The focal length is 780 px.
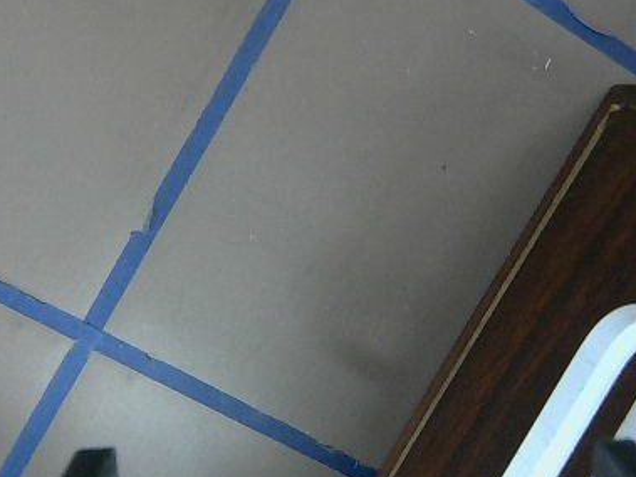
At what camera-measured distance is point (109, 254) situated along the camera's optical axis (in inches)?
14.19

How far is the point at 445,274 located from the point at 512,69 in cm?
10.5

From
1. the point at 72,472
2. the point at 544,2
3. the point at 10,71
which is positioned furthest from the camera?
the point at 544,2

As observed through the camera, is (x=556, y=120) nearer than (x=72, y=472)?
No

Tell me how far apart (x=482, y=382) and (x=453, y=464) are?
0.04m

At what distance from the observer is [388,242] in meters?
0.38

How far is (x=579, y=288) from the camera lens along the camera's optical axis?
0.32 metres

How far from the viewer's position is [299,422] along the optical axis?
15.45 inches

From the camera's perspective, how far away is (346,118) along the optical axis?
36.3 cm

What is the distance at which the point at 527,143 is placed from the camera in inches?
14.95

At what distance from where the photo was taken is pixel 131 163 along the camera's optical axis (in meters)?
0.35

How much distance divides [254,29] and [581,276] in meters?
0.18

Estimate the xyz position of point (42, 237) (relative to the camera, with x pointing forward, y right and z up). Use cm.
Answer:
(35.4, -12.6, 0.0)

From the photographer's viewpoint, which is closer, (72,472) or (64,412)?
(72,472)

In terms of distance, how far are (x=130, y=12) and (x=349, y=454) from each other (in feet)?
0.79

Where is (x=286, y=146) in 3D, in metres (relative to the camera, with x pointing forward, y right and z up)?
(0.362, -0.015, 0.043)

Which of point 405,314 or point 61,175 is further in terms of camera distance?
point 405,314

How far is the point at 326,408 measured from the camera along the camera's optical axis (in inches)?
15.48

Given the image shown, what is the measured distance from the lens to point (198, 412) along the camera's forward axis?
1.258ft

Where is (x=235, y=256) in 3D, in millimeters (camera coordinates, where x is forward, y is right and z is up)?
(370, -39, -8)

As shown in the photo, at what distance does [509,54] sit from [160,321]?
21.0cm

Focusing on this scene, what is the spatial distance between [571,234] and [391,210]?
0.08m

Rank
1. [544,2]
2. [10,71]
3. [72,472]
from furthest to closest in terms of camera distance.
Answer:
[544,2], [10,71], [72,472]
